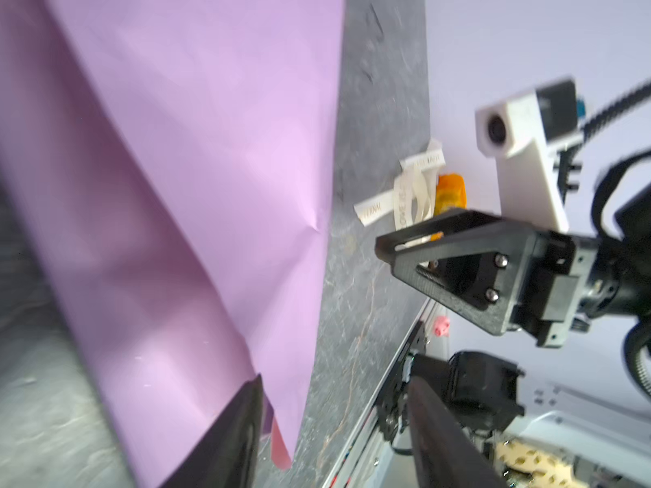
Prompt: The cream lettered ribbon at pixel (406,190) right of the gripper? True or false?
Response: true

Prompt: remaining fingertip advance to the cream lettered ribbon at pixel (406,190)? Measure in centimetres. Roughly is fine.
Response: 31 centimetres

